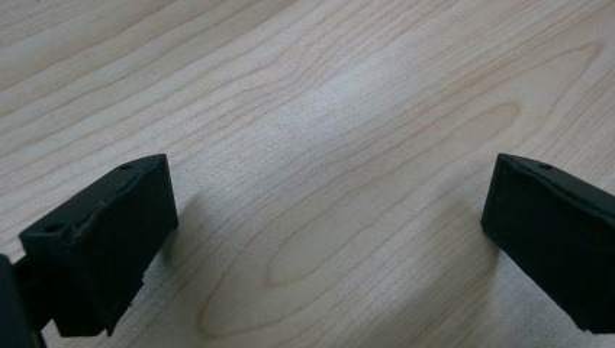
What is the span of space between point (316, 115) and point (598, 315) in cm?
8.7

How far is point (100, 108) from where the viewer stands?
0.366ft

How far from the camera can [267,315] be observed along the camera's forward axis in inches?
3.39

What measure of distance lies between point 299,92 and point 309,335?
0.260 ft

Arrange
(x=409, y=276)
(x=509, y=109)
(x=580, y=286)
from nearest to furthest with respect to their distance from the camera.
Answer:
(x=580, y=286), (x=409, y=276), (x=509, y=109)

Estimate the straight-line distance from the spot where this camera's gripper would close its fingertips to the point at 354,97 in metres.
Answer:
0.03

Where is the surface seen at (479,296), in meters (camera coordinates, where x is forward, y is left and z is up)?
(0.088, -0.048, -0.034)

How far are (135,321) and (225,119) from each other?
0.07 metres

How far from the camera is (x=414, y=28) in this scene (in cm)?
12.6

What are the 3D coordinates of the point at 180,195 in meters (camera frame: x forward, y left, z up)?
(0.100, 0.040, -0.007)

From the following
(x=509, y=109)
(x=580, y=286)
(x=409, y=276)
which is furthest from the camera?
(x=509, y=109)

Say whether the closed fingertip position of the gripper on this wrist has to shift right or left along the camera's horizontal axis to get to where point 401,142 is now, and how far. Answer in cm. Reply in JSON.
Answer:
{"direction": "right", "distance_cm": 2.2}

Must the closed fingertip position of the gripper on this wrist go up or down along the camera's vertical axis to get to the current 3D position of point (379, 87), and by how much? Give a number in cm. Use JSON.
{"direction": "up", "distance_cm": 3.4}

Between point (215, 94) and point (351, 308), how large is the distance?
0.08 meters

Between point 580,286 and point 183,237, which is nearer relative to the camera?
point 580,286

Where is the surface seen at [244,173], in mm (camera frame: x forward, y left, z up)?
(102, 21, 0)

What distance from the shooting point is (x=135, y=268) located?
6.9 centimetres

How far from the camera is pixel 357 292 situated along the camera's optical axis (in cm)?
8.8

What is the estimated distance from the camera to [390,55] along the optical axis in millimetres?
121

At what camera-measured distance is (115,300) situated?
0.06 metres

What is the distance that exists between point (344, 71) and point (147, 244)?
0.287 feet

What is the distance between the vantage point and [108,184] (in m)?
0.07

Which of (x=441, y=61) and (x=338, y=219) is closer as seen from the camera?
(x=338, y=219)

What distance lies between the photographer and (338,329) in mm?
85

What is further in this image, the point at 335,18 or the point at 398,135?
the point at 335,18

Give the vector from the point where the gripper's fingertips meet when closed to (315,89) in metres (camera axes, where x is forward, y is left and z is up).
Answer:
(0.003, 0.007, 0.033)

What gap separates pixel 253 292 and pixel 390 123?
7.0 centimetres
